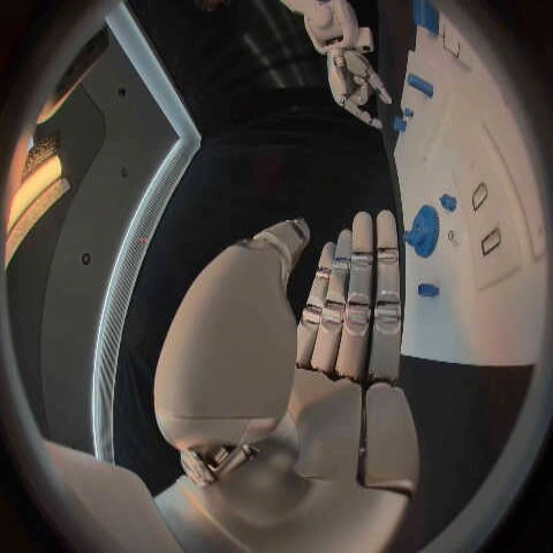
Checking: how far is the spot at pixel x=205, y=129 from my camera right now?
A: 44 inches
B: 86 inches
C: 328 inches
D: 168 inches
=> A
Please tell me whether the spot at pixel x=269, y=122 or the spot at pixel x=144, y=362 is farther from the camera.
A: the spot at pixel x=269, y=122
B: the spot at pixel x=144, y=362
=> A
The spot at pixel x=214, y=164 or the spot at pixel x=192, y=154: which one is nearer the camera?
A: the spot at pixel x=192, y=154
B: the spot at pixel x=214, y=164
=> B
